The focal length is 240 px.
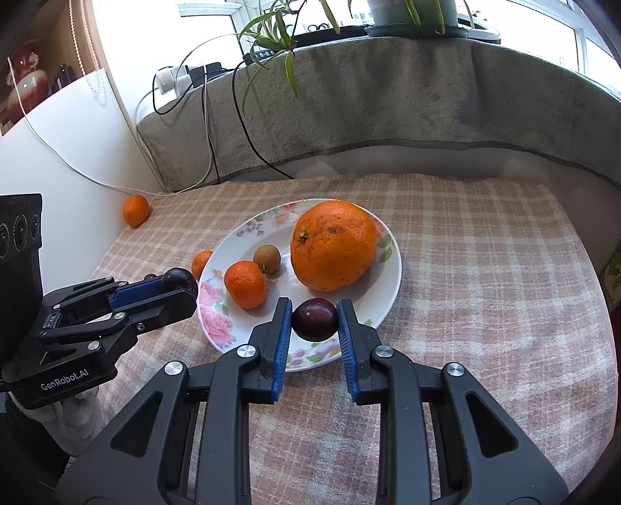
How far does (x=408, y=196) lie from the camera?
0.274 m

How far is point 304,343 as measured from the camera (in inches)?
6.26

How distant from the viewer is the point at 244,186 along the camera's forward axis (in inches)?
15.57

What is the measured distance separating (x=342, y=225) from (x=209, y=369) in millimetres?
122

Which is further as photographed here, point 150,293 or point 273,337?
point 150,293

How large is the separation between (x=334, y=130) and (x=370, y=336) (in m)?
0.304

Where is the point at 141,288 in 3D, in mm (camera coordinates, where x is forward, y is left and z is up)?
(131, 117, -30)

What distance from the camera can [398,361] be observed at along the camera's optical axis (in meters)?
0.072

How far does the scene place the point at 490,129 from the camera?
0.222 m

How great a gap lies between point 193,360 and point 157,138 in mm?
468

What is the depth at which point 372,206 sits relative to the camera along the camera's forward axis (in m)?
0.276

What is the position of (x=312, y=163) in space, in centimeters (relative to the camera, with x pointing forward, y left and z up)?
(36.7, -0.1, 13.1)

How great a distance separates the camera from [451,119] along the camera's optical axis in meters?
0.216

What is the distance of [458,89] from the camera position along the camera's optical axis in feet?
0.636

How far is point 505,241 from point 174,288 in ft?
0.970

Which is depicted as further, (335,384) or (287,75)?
(287,75)

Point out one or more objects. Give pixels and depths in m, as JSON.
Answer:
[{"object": "small mandarin", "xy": [245, 284], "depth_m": 0.185}, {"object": "dark plum", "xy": [179, 281], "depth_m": 0.132}, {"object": "brown longan", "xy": [267, 258], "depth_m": 0.219}, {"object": "checked cloth", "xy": [485, 272], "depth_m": 0.175}, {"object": "floral white plate", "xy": [392, 280], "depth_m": 0.165}]

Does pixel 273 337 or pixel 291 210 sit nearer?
pixel 273 337
